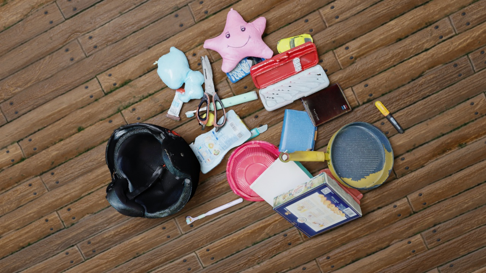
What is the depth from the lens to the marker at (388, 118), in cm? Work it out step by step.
Edge pixels: (376, 101), (403, 133)
Actual span across the line of sight ≈ 12.5 cm
Apparent span = sqrt((403 - 376)^2 + (133 - 101)^2) = 42 px
Focal length ≈ 350 px
Distance = focal length * actual span / apparent span = 350 * 12.5 / 42 = 104.2 cm
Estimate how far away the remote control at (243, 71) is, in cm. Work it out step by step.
Edge pixels: (231, 82), (260, 57)
Actual span across the line of sight ≈ 11.2 cm
Apparent span = sqrt((260 - 231)^2 + (82 - 57)^2) = 38 px
Distance = focal length * actual span / apparent span = 350 * 11.2 / 38 = 103.2 cm
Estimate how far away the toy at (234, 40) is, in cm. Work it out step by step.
Edge pixels: (203, 47), (265, 26)
Actual span across the line of sight ≈ 18.9 cm
Apparent span = sqrt((265 - 203)^2 + (47 - 26)^2) = 65 px
Distance = focal length * actual span / apparent span = 350 * 18.9 / 65 = 101.8 cm
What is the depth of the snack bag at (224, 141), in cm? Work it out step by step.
Edge pixels: (197, 159), (243, 121)
Actual span across the line of sight ≈ 17.6 cm
Apparent span = sqrt((243 - 197)^2 + (159 - 121)^2) = 60 px
Distance = focal length * actual span / apparent span = 350 * 17.6 / 60 = 102.7 cm
